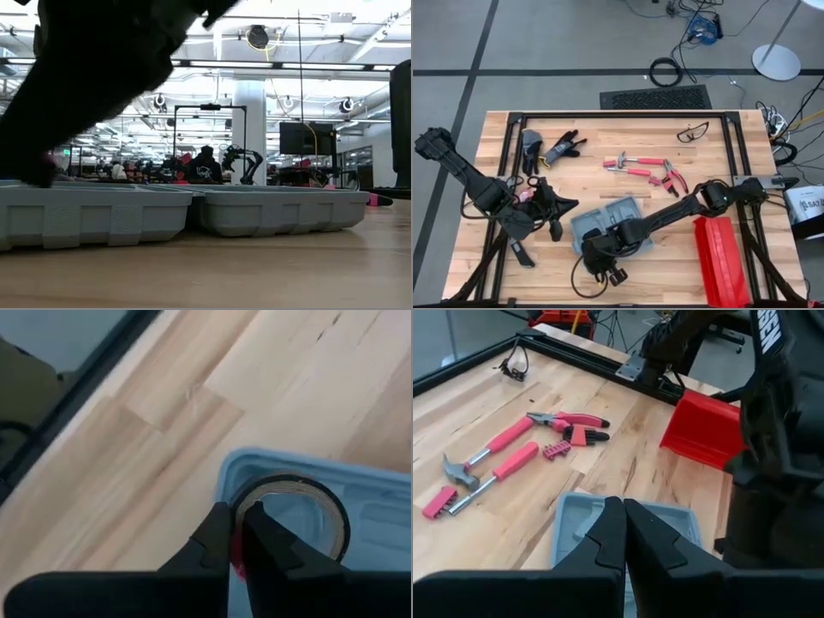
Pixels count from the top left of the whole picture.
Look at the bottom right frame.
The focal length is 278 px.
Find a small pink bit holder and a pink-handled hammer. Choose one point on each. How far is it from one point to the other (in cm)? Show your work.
Small pink bit holder: at (439, 502), depth ≈ 37.0 cm
Pink-handled hammer: at (482, 453), depth ≈ 44.0 cm
Offset across the image ≈ 7.5 cm
Depth offset = 44.0 - 37.0 = 7.0 cm
Distance = √(offset across the image² + depth offset²) = √(7.5² + 7.0²) = 10.3 cm
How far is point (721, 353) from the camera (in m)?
3.182
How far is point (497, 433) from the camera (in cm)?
49.3
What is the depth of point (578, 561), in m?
0.061
